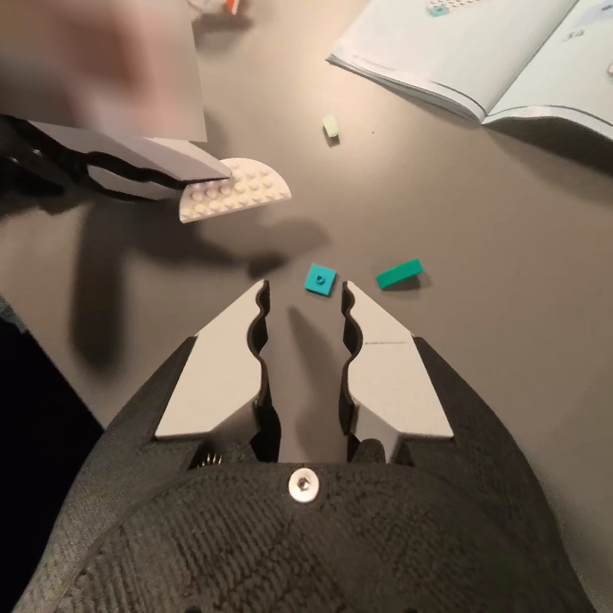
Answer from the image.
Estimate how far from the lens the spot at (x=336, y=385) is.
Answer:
15.1cm
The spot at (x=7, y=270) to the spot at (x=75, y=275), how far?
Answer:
7.4cm
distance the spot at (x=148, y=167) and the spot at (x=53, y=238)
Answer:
15.3cm
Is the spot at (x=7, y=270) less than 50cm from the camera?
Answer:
Yep
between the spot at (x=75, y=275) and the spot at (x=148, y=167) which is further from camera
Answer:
The spot at (x=75, y=275)
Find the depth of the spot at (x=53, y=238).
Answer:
21.8cm
